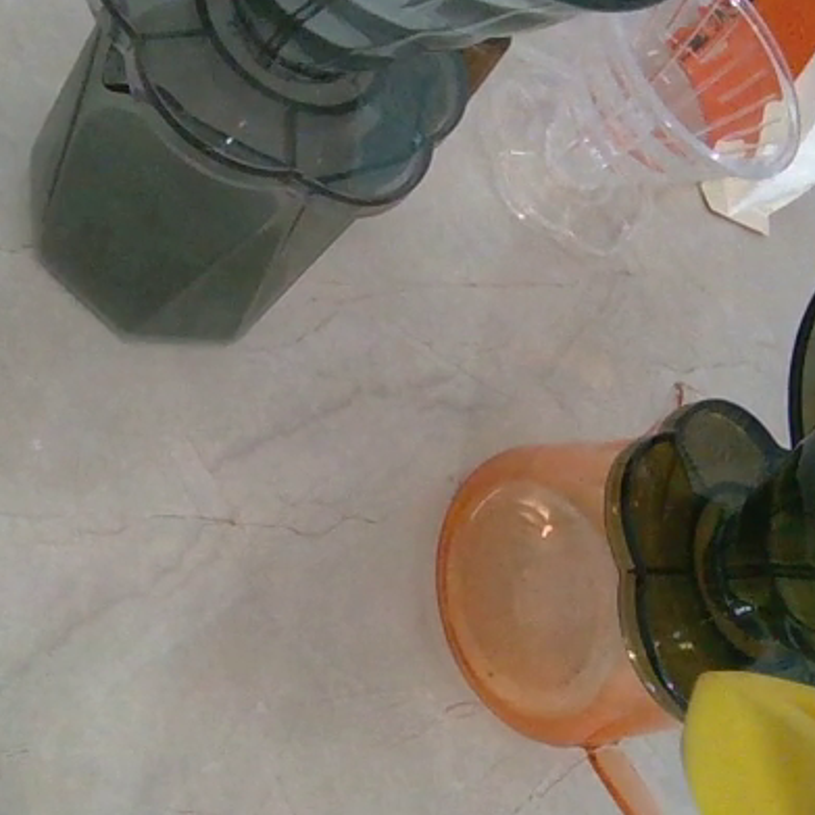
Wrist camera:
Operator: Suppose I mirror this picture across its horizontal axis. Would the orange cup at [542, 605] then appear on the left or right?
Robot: right
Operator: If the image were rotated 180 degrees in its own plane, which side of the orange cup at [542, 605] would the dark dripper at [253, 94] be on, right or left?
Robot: right
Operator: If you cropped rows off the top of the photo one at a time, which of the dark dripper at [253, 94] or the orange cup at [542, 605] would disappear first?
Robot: the dark dripper
